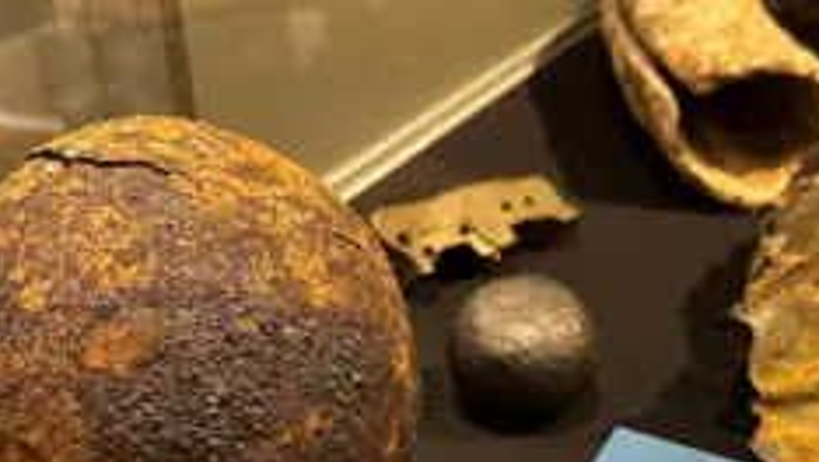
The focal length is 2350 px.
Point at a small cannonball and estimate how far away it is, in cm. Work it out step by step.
Location: (523, 351)
Endpoints: (498, 425), (547, 278)
Apparent size = sqrt((547 - 498)^2 + (425 - 278)^2) = 155 px
Physical size: about 5.5 cm
Depth = focal length * physical size / apparent size = 2350 * 5.5 / 155 = 83.4 cm
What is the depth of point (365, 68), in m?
1.09
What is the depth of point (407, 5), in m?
1.15
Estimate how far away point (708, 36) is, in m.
1.04
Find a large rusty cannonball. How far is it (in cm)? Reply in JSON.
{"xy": [166, 365], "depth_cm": 68.2}
